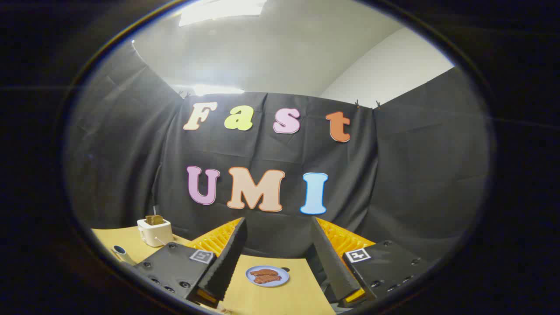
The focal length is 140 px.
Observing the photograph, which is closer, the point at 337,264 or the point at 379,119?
the point at 337,264

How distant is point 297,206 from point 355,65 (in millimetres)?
2133

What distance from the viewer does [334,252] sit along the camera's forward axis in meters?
0.077

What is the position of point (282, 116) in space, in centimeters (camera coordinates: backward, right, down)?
(-99.0, -0.6, -38.7)

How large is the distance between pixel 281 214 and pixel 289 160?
380 millimetres

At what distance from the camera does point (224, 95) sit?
3.636 ft

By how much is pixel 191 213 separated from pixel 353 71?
8.404 feet

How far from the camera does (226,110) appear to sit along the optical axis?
41.10 inches

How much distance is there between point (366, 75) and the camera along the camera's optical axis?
44.69 inches

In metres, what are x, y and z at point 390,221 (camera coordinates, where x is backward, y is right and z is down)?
(-0.604, 0.630, 0.397)

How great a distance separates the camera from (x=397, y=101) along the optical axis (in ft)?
2.325

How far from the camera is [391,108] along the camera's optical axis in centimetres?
77.4

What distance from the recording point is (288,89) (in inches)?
88.81

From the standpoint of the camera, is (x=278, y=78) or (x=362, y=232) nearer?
(x=362, y=232)

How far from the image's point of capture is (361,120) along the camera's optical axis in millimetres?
953

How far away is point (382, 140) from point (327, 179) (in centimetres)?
54.8

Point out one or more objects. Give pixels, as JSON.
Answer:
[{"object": "white toaster", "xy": [154, 232]}, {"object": "small blue plate", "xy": [267, 276]}, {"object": "wooden table", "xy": [280, 297]}]

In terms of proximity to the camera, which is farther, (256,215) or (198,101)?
(198,101)
